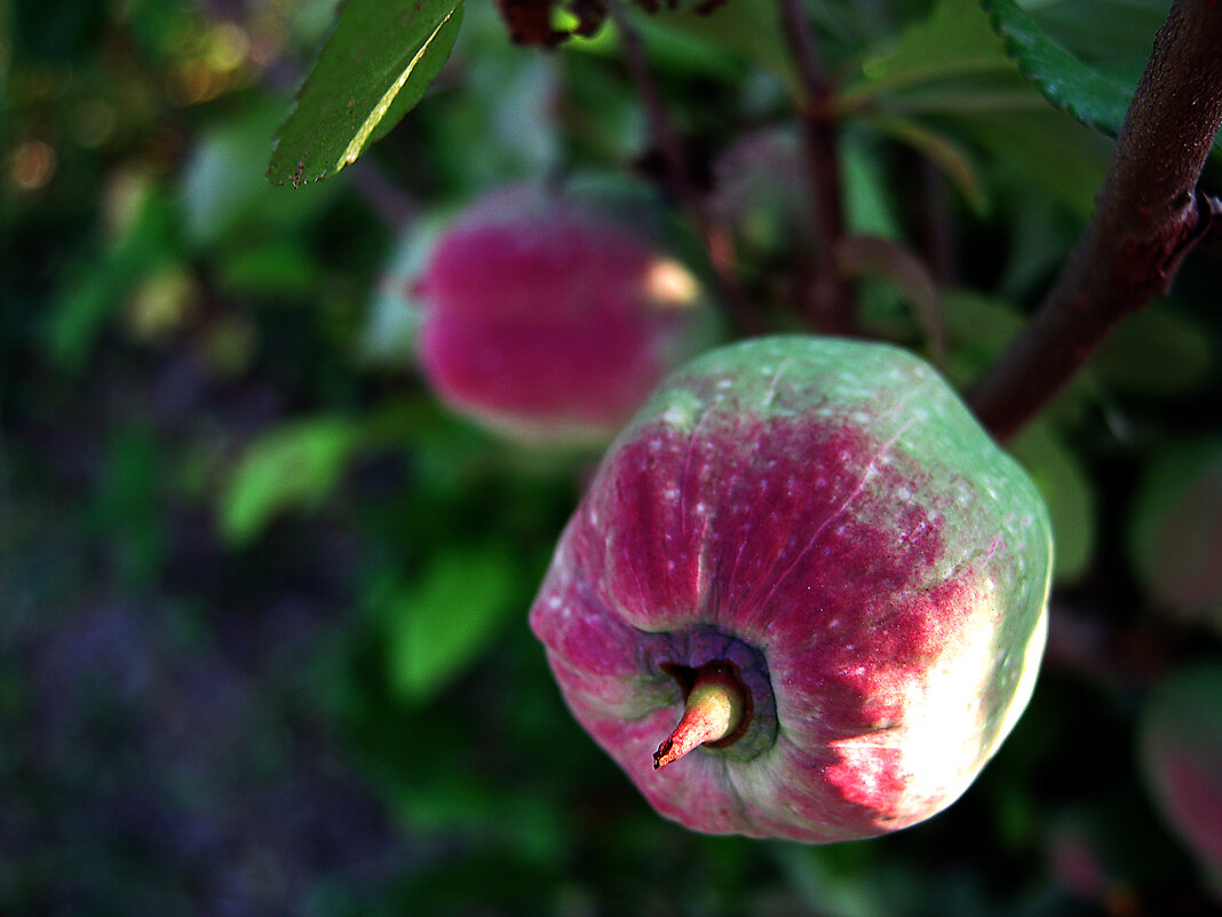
The dried stem tip appears at a camera distance of 0.134m.
In this image, the depth of the spot at (754, 400) is roughly 0.149m.
The distance from the dried stem tip at pixel (705, 714) to the pink blushed fruit at pixel (802, 593) is 0.014m.
The segment joining the spot at (754, 400) and the spot at (746, 783) has a length of 0.037m.
